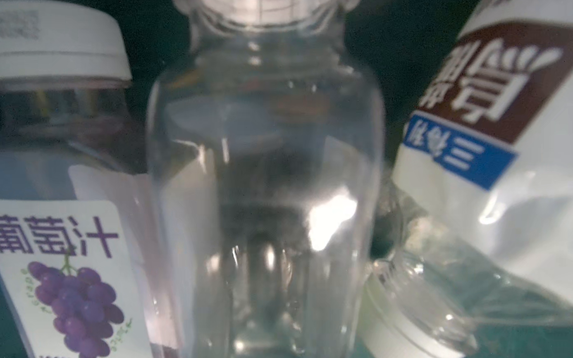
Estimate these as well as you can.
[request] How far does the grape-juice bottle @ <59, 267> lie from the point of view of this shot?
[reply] 8.1 cm
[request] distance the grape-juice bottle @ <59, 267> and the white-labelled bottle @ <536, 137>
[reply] 12.2 cm
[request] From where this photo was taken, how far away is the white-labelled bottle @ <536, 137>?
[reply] 5.2 cm
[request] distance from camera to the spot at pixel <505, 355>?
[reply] 12.6 cm
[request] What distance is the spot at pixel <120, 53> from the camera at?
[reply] 8.3 cm
